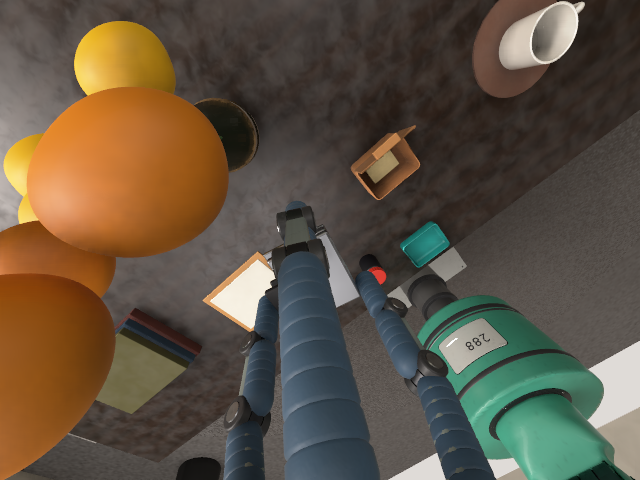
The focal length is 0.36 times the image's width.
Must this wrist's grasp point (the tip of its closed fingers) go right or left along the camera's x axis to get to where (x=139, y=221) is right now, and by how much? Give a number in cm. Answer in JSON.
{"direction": "left", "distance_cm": 4.5}

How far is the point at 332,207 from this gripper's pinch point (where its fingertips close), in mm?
472

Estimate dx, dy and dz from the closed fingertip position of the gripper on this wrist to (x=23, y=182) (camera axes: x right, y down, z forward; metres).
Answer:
(-0.211, -0.067, 0.009)

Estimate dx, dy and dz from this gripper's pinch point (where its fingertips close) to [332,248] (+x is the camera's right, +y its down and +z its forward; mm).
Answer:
(13, -19, -10)

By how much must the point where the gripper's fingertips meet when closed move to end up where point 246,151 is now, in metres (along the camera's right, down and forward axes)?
(-0.120, -0.175, 0.254)

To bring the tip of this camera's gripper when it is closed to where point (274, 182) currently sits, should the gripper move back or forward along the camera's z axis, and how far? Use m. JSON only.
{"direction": "forward", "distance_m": 0.414}

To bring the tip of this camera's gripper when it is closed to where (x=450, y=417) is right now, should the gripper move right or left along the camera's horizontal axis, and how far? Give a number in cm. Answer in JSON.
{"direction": "right", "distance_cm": 5.6}

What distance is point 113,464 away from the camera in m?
2.180

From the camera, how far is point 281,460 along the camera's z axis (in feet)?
8.134

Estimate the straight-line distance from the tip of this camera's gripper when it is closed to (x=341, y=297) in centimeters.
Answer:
2.8

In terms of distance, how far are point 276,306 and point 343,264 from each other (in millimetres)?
56

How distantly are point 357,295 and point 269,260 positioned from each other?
69 millimetres

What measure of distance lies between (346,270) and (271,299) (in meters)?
0.056

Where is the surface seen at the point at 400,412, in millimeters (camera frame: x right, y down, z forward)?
(761, 1632, 2377)

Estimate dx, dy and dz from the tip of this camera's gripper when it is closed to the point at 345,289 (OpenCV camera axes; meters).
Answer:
(0.023, 0.011, 0.005)

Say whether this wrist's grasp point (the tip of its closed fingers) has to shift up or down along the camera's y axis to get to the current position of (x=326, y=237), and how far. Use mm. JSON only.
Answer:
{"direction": "up", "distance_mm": 26}

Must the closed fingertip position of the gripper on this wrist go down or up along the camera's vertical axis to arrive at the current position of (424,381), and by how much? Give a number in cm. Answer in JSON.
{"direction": "down", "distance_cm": 4.0}

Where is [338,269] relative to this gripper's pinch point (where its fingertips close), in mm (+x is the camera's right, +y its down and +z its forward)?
(18, -5, -3)

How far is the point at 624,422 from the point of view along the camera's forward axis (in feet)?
9.604

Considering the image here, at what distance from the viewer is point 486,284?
181.8 cm
